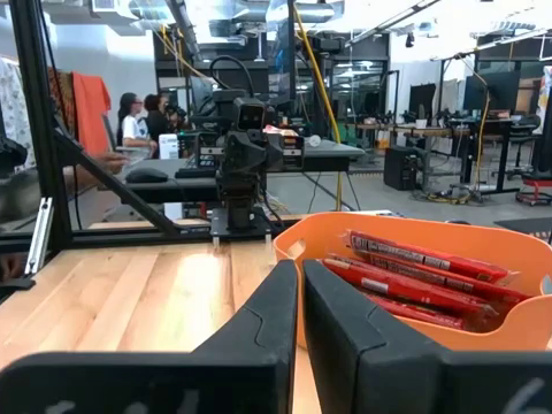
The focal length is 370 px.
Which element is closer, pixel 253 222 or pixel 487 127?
pixel 253 222

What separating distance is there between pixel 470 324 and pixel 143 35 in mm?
5266

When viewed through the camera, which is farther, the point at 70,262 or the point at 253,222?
the point at 253,222

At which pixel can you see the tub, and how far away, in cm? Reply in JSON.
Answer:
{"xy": [545, 304], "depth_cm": 29.7}

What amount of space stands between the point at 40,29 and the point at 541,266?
82.4 cm

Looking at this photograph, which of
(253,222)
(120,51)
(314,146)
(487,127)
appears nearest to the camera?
(253,222)

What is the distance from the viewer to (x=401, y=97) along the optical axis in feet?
17.447

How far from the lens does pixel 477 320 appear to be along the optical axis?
0.352 metres

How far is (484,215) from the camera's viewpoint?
3554mm

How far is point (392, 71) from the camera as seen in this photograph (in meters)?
5.207

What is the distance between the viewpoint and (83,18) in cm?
457.1

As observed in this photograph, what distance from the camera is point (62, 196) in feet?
2.312

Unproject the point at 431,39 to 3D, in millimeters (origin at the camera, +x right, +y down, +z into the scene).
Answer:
(2156, -2317, 5184)

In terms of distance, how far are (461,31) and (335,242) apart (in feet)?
18.477

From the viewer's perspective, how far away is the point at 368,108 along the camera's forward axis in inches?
208.06

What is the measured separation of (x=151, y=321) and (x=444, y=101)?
204.45 inches

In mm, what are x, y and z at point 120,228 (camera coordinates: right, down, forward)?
(-329, 45, 779)

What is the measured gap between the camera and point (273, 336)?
6.2cm
